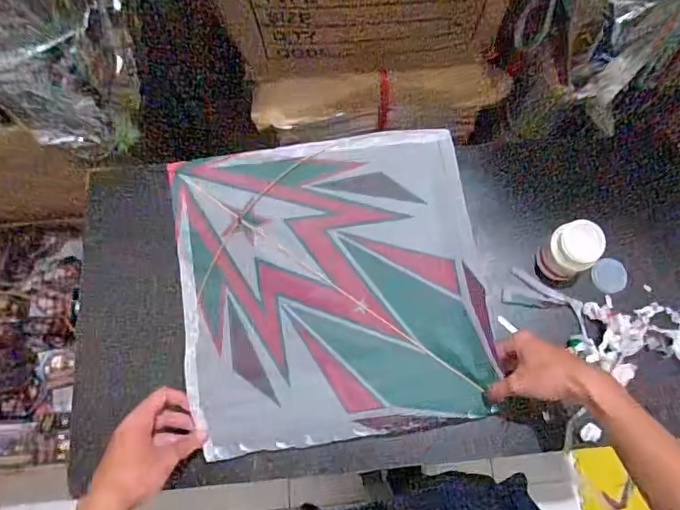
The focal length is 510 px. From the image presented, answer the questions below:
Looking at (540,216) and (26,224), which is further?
(26,224)

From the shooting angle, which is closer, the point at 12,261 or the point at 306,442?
the point at 306,442

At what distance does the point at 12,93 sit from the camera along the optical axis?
25.93 inches

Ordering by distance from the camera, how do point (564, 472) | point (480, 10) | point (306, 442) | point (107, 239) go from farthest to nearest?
point (564, 472)
point (107, 239)
point (480, 10)
point (306, 442)

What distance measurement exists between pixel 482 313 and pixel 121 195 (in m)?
0.65

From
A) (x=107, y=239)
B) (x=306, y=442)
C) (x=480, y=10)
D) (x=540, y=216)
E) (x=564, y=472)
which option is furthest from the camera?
(x=564, y=472)

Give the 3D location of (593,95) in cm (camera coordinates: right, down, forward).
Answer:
(36.3, -22.8, 70.8)

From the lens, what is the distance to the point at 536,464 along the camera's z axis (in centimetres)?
121.5

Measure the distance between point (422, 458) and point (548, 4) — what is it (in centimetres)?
61.8

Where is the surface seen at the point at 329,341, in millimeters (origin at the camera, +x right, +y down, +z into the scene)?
(-11, 99, 594)

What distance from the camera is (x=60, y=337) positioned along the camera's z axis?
954mm

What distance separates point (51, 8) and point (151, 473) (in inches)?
19.26

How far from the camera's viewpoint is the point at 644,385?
59.7 cm

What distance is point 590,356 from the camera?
22.89 inches

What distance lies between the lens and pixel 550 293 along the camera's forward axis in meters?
0.63

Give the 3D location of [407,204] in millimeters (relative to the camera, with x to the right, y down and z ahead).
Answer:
(80, -60, 602)

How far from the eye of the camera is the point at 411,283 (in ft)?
1.97

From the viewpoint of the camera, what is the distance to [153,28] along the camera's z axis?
0.80 meters

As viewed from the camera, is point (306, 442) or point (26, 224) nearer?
point (306, 442)

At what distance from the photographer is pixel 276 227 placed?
58.9cm

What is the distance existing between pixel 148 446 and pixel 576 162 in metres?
0.69

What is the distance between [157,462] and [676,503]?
45.2cm

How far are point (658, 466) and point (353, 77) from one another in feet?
2.21
